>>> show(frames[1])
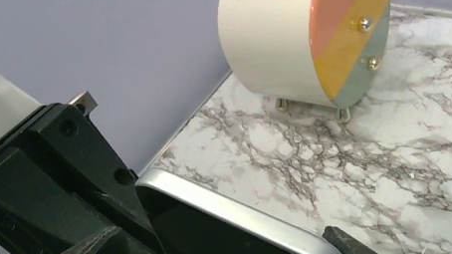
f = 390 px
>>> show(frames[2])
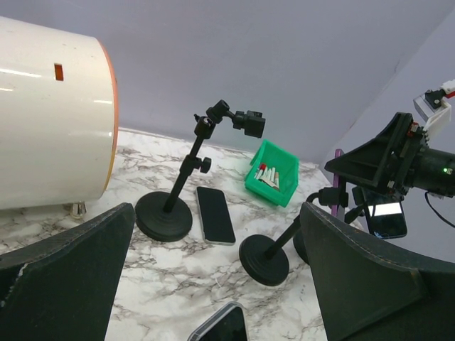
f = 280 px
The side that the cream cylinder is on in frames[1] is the right.
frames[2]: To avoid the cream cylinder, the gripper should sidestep right.
